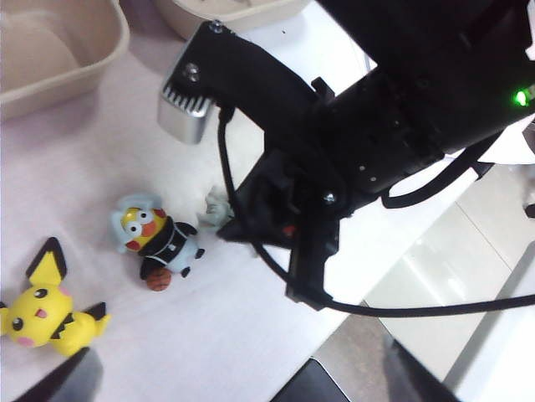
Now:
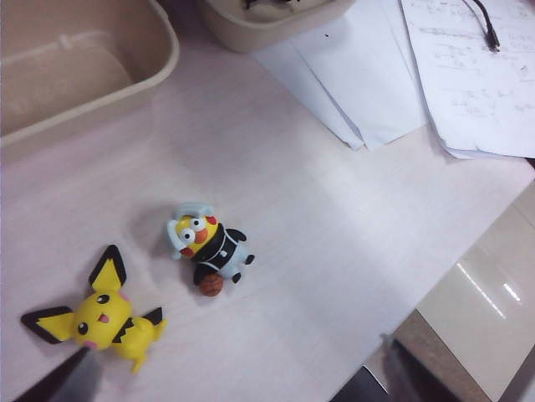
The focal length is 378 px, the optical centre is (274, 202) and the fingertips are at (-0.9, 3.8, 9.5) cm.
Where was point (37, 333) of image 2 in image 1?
out of view
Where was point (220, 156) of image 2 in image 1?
[171, 147]
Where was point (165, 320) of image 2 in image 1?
[108, 315]
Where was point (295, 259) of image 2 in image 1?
[246, 253]
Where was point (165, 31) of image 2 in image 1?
[114, 16]
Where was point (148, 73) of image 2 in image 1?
[95, 58]
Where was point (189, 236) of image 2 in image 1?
[135, 229]
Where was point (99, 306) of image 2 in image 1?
[37, 301]
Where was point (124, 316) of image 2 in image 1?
[63, 311]
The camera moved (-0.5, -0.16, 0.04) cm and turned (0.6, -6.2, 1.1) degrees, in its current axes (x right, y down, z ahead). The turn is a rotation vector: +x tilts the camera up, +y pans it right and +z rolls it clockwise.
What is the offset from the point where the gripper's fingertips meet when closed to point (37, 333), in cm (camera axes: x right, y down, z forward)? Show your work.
Match in image 1: out of view, so can't triangulate
Estimated depth ≈ 21.7 cm
Right of the camera = (x − centre x) × depth / focal length = (37 − 274) × 21.7 / 378 = -13.6 cm
Down from the camera = (y − centre y) × depth / focal length = (333 − 202) × 21.7 / 378 = 7.5 cm
From the fingertips = (right, down, depth) − fingertips = (-13.6, 7.5, 21.7) − (-0.9, 3.8, 9.5) = (-12.7, 3.7, 12.2) cm
Between the fingers? no
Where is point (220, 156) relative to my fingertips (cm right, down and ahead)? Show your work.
Match in image 1: (171, 147)
Lens distortion: small
Corrected for the turn = (171, 147) rotated by (-0.6, 6.2, -1.1) degrees = (213, 154)
Shift in x = 213 − 220 = -7 px, too small to triangulate
Estimated depth ≈ 30.0 cm
Right of the camera = (x − centre x) × depth / focal length = (220 − 274) × 30.0 / 378 = -4.3 cm
Down from the camera = (y − centre y) × depth / focal length = (156 − 202) × 30.0 / 378 = -3.7 cm
From the fingertips = (right, down, depth) − fingertips = (-4.3, -3.7, 30.0) − (-0.9, 3.8, 9.5) = (-3.4, -7.5, 20.5) cm
Between the fingers? no
